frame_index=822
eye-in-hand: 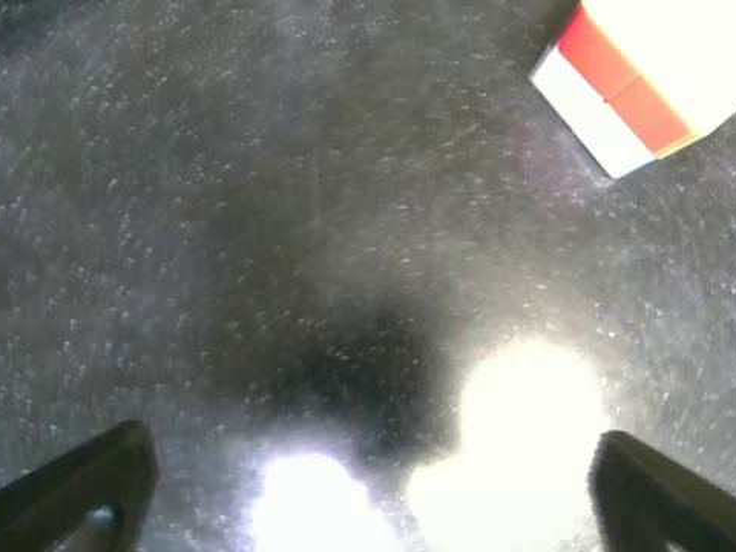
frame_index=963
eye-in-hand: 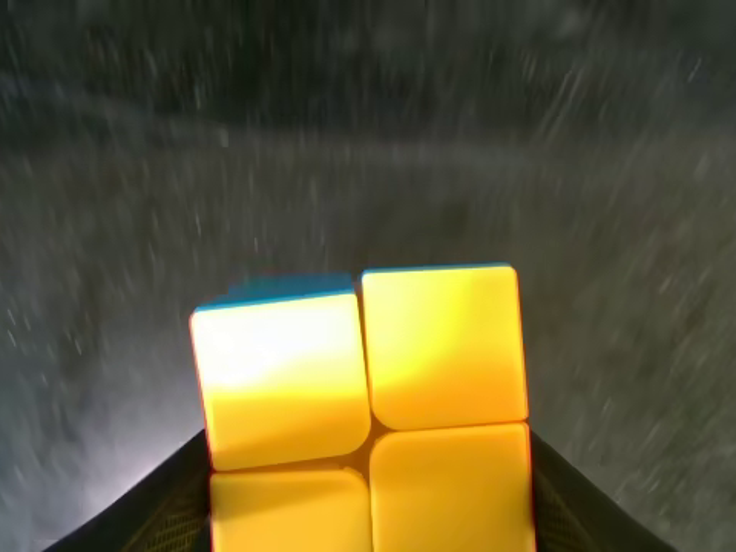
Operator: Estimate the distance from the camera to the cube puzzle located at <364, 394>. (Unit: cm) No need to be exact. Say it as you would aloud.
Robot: Eight centimetres.
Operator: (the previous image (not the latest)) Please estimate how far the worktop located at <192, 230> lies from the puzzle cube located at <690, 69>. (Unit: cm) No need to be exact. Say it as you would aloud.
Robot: Seventeen centimetres.
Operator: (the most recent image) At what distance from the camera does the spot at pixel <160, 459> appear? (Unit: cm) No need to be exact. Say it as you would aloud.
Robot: Eighteen centimetres.
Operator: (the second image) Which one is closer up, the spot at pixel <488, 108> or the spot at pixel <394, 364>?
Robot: The spot at pixel <394, 364>.
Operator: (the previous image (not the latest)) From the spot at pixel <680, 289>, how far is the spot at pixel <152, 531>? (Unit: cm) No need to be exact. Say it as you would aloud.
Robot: Twenty-one centimetres.
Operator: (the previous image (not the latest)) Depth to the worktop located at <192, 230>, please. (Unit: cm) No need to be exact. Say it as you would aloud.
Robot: Nineteen centimetres.
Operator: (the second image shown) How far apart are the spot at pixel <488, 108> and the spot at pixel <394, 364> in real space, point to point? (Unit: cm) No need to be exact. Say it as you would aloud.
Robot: Sixteen centimetres.
